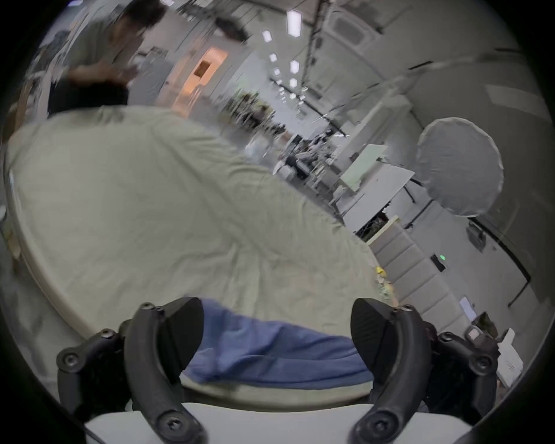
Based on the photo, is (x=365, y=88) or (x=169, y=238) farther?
(x=365, y=88)

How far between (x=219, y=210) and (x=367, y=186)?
3964 millimetres

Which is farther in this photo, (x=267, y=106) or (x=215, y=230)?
(x=267, y=106)

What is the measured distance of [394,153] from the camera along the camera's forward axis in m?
5.574

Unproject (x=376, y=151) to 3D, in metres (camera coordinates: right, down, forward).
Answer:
(2.589, -1.854, 3.714)

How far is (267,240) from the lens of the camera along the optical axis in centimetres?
53.0

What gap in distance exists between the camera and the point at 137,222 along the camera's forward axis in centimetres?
27.1

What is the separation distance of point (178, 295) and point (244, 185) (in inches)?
21.80

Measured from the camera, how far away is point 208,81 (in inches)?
191.37

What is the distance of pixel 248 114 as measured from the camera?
5.150m

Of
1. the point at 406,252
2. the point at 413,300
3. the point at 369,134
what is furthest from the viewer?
the point at 369,134

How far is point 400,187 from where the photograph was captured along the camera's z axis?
2.425m

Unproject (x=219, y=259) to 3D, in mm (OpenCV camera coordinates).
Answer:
(-129, 84, 358)

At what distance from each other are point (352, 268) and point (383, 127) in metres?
6.715

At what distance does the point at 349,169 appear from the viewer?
14.593 feet

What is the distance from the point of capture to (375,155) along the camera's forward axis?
3.620 metres

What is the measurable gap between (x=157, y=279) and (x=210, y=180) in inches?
16.74

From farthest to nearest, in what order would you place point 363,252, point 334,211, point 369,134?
point 369,134
point 334,211
point 363,252

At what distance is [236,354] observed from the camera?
220mm

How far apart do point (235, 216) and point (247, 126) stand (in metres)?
6.048

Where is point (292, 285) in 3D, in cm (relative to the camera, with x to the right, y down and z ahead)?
(4.2, 17.7, 45.0)

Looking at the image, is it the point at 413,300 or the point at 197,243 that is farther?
the point at 413,300

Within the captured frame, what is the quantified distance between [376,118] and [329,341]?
7.109 metres
